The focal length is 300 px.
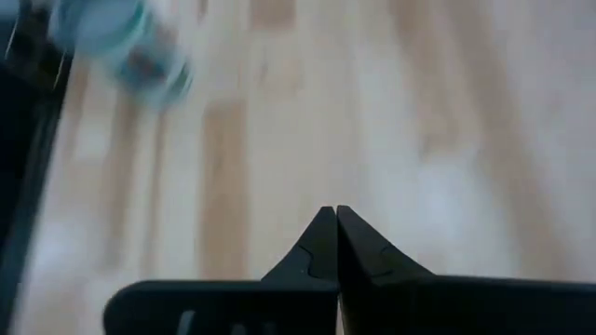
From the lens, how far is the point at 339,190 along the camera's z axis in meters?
0.239

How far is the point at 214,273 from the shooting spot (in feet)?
0.755

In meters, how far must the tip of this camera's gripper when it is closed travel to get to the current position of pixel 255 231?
0.140

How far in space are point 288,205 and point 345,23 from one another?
189mm

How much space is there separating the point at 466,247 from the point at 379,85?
14.9 centimetres

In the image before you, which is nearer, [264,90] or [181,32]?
[264,90]

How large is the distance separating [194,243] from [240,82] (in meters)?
0.153

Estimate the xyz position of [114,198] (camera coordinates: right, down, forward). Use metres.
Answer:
(-0.167, 0.026, 0.265)

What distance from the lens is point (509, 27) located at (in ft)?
0.888

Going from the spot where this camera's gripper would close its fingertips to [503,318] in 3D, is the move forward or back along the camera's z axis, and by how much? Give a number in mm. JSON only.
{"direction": "back", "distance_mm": 73}

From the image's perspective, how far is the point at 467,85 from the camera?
256mm

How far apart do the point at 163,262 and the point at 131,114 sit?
15.1 centimetres

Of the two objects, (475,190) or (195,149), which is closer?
(475,190)

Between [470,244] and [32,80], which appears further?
[32,80]

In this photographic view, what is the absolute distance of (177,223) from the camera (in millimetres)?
249

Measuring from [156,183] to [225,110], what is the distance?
0.089m

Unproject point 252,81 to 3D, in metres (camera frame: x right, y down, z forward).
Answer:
(-0.048, -0.084, 0.289)

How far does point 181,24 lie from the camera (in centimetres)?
32.9

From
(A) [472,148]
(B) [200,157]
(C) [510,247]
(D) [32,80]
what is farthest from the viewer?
(D) [32,80]

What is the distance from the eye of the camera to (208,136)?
0.899ft

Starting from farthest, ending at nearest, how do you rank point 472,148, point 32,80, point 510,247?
point 32,80
point 472,148
point 510,247

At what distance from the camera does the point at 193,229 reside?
24.5cm

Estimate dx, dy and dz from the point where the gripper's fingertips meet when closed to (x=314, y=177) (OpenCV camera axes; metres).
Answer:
(-0.002, -0.012, 0.137)

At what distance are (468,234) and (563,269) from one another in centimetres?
6.0

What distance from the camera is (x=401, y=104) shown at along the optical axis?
25.8cm

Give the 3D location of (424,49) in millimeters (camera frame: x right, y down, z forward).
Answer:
(110, -109, 275)

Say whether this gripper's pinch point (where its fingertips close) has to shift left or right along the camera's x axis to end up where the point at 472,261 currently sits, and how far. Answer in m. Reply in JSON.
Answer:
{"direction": "right", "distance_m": 0.106}
